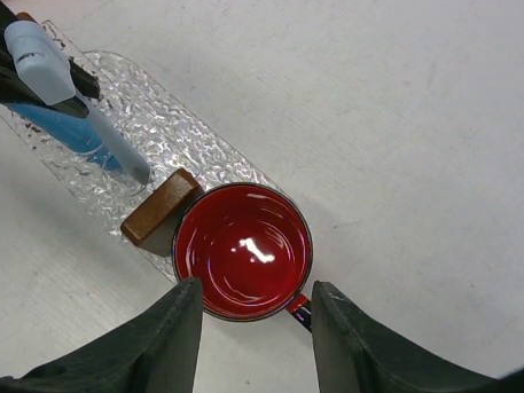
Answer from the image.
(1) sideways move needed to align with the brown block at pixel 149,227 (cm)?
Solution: 7.1 left
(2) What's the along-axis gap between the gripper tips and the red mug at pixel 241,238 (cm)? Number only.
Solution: 14.5
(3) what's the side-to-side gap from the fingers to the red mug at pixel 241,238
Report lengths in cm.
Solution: 1.5 left
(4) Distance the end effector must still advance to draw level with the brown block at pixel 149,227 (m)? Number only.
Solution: 0.111
